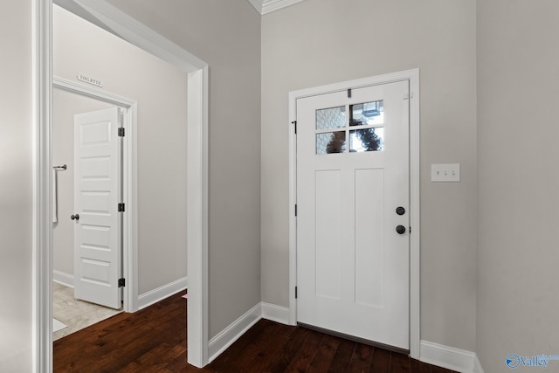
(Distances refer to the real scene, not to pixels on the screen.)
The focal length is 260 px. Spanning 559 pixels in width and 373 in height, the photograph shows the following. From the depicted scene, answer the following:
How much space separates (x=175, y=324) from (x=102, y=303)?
98cm

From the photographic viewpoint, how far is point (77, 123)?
296 centimetres

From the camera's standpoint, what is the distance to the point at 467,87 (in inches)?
70.7

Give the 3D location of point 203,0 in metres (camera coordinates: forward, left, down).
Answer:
(1.89, 0.55, -1.36)

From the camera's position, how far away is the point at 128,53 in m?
2.73

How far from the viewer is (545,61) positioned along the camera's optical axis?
92 centimetres

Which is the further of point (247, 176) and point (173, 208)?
point (173, 208)

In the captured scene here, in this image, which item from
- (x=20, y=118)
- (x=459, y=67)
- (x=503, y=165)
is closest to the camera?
(x=20, y=118)

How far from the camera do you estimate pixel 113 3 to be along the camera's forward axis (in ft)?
4.35

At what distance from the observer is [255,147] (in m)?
2.50

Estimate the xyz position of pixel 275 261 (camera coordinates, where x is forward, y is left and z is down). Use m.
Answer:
(2.51, 0.04, 0.73)

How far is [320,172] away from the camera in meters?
2.29

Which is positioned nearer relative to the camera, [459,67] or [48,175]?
[48,175]

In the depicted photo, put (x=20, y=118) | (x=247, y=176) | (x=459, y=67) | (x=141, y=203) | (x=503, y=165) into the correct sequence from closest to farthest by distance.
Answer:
(x=20, y=118) < (x=503, y=165) < (x=459, y=67) < (x=247, y=176) < (x=141, y=203)

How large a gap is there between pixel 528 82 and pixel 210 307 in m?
2.22

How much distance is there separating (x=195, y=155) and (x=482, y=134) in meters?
1.93

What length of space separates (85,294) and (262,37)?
337cm

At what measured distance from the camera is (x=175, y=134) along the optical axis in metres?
3.21

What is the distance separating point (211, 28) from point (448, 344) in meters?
2.90

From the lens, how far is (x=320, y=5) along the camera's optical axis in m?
2.29

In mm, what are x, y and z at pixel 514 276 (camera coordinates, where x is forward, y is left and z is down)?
(1164, -1060, 405)

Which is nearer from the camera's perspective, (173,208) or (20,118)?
(20,118)

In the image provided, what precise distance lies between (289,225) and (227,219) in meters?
0.61
